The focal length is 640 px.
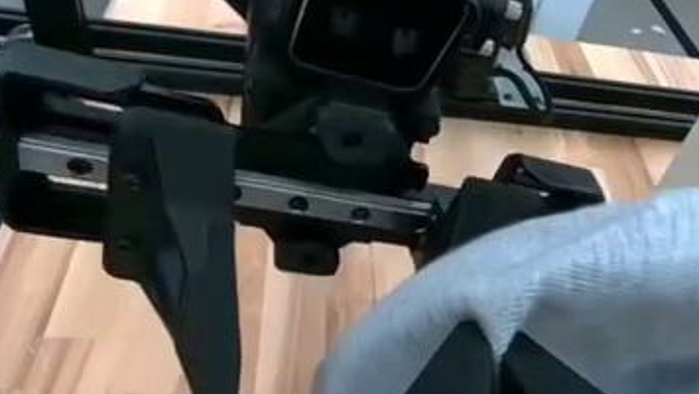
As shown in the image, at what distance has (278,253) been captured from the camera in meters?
0.214

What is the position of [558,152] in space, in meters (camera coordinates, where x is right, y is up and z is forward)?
(0.209, 0.044, 0.622)

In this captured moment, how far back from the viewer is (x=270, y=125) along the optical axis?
0.193 meters

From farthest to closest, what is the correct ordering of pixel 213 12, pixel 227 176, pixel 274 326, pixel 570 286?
pixel 213 12, pixel 274 326, pixel 227 176, pixel 570 286

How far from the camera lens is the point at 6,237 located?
0.476 metres

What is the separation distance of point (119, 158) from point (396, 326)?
0.086m

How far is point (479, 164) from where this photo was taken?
1.955 feet

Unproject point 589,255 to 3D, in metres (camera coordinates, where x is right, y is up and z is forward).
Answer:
(0.042, -0.010, 0.107)

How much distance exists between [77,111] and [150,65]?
0.464m

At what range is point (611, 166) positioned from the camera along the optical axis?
616 millimetres

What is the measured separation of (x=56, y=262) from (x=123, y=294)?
5.4cm

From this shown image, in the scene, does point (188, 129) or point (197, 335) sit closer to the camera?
point (197, 335)

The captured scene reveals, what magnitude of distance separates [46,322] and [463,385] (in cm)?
41.0

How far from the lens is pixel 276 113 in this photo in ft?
0.638

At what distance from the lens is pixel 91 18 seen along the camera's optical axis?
2.123 feet

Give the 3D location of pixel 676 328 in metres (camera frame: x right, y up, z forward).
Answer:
(0.061, -0.024, 0.111)

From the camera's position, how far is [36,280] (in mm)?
452

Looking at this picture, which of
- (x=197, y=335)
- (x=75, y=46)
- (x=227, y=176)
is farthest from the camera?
(x=75, y=46)

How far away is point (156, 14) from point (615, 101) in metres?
0.499

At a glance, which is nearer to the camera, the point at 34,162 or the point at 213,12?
the point at 34,162

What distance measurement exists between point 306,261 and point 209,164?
0.205 feet

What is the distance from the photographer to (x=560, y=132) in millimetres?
646

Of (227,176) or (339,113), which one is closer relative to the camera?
(227,176)
